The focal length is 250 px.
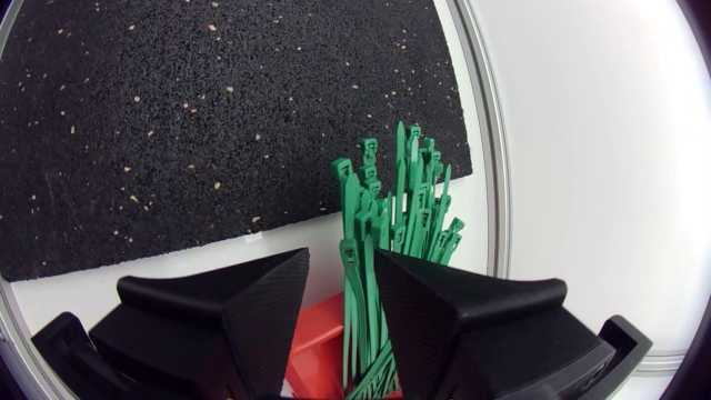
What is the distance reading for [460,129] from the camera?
326 millimetres

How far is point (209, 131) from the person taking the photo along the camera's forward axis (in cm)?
15.7

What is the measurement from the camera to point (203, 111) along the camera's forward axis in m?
0.154

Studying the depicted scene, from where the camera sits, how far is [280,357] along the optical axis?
0.073m

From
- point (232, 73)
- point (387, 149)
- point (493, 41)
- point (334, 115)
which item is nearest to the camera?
point (232, 73)

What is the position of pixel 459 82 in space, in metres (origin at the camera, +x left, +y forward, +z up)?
(-0.186, 0.358, 0.171)

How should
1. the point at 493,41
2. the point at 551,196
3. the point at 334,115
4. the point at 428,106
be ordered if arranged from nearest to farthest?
the point at 334,115 < the point at 428,106 < the point at 551,196 < the point at 493,41

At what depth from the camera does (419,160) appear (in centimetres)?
14.3

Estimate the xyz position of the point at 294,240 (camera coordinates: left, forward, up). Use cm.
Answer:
(4.2, 20.5, -4.4)

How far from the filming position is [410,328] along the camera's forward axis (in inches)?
2.56

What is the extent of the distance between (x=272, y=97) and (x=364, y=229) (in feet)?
0.418

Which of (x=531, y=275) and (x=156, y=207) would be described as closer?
(x=156, y=207)

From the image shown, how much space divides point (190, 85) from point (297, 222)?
0.456ft

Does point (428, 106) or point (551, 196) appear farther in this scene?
point (551, 196)

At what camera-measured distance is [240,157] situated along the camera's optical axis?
171 mm

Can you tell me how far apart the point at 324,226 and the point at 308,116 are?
0.096 metres

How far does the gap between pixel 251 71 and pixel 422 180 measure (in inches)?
5.88

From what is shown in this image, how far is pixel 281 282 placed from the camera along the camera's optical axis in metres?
0.074

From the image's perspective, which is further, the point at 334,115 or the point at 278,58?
the point at 334,115

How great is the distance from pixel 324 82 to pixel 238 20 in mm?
96

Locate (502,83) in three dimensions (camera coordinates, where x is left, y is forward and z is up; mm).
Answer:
(-292, 373, 192)

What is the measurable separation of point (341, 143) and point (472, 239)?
29.2cm

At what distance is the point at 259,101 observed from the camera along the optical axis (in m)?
0.177
